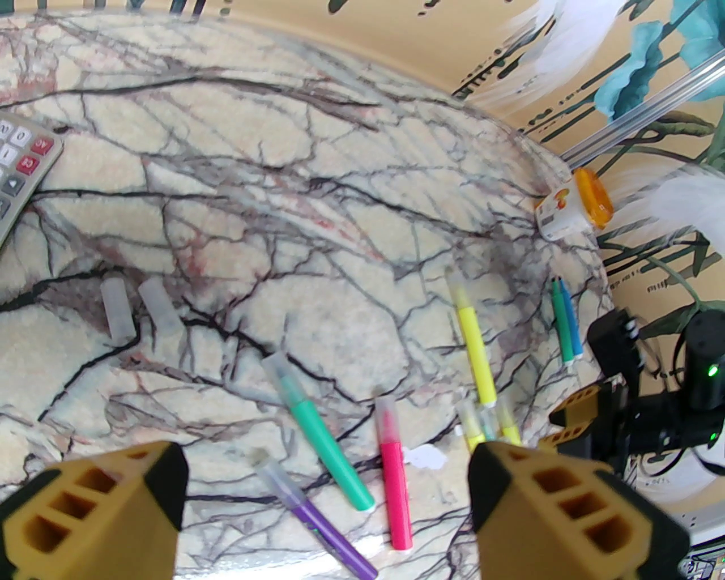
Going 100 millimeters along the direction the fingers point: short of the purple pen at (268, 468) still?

no

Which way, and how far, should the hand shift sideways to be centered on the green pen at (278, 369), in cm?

left by 2.2 centimeters

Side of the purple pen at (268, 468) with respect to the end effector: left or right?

left

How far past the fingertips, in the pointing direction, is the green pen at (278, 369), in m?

0.124 meters

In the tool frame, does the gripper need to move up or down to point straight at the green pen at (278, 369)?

down

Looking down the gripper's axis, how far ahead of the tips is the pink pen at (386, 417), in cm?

12.2 centimeters

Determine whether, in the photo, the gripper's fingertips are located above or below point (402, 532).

above

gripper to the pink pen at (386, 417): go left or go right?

right

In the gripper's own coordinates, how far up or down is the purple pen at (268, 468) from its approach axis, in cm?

down by 11.7 centimeters

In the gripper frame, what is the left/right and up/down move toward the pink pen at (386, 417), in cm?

right by 5.2 centimeters; down by 12.5 centimeters

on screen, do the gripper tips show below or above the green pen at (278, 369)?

below

